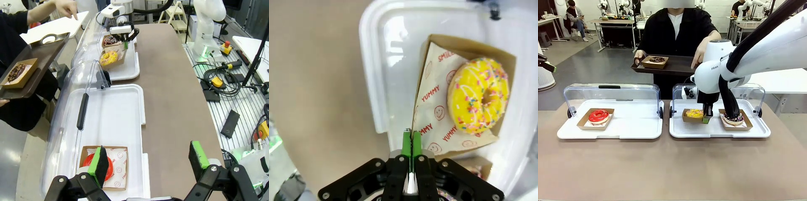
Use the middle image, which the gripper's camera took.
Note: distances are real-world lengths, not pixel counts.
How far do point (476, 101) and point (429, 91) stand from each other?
0.050m

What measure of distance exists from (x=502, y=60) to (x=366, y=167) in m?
0.193

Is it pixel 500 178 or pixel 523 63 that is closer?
pixel 523 63

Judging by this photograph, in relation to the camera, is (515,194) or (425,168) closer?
(425,168)

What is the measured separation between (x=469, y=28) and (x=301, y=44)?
24.6 centimetres

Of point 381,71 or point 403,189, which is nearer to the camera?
point 403,189

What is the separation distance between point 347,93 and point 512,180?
0.430m

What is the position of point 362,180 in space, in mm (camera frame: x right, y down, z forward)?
(-26, 49, 86)

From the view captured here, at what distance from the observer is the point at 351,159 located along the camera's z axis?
0.885ft

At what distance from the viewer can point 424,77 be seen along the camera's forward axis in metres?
0.153

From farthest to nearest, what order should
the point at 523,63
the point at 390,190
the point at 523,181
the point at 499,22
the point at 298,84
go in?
the point at 523,181 → the point at 298,84 → the point at 523,63 → the point at 499,22 → the point at 390,190

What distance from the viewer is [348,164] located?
0.903 feet

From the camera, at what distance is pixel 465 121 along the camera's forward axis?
0.150m

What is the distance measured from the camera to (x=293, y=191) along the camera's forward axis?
76.17 inches

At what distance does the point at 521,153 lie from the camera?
25.0 cm

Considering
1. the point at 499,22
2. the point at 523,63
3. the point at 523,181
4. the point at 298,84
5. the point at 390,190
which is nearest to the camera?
the point at 390,190

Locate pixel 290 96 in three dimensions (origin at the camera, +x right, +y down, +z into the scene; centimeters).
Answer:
(-20.4, -1.3, 22.1)

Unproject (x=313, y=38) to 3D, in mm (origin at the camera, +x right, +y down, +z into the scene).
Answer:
(-135, -98, 185)

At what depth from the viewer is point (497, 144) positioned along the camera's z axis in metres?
0.243

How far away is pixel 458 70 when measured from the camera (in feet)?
0.505

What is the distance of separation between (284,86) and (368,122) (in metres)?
0.172

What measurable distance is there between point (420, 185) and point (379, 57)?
0.488 feet

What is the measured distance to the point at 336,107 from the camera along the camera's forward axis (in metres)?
0.227
